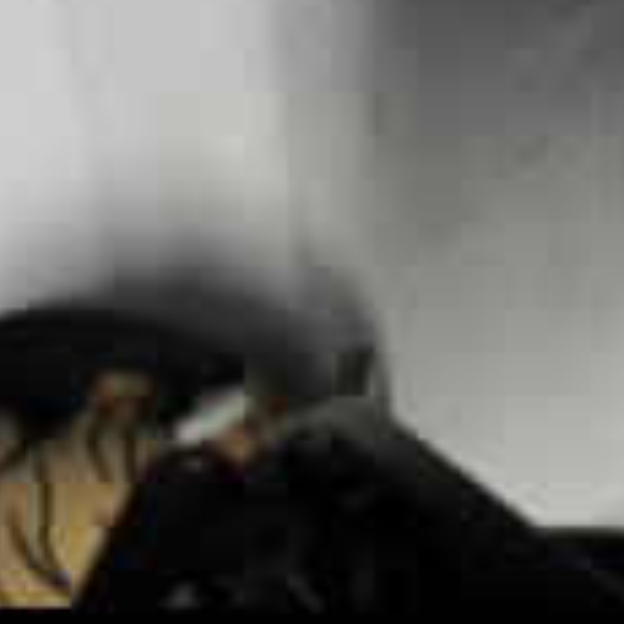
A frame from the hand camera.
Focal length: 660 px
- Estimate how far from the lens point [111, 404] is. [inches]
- 10.2 in
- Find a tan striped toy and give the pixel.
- [29, 501]
